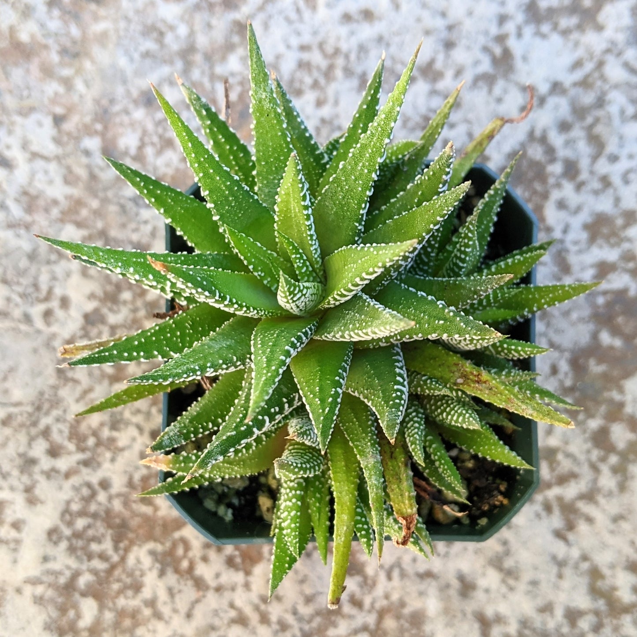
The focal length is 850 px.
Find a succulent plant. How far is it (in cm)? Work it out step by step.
Position in the image: (330, 319)
Edges: (250, 28), (402, 542)
Apparent span = √((402 − 250)² + (542 − 28)²) = 536 px
True span ≈ 11.2 cm
Depth = focal length × true span / apparent span = 850 × 11.2 / 536 = 17.8 cm
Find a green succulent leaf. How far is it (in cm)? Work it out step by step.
Position in the image: (358, 175)
Edges: (323, 254), (419, 45)
Apparent span = √((419 − 323)² + (254 − 45)²) = 230 px
True span ≈ 4.6 cm
Depth = focal length × true span / apparent span = 850 × 4.6 / 230 = 17.0 cm
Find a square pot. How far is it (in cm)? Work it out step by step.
Position in the image: (523, 439)
Edges: (197, 528), (534, 281)
Apparent span = √((534 − 197)² + (528 − 281)²) = 418 px
True span ≈ 11.2 cm
Depth = focal length × true span / apparent span = 850 × 11.2 / 418 = 22.8 cm
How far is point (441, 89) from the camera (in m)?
0.279
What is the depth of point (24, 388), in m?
0.276
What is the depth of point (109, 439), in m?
0.273
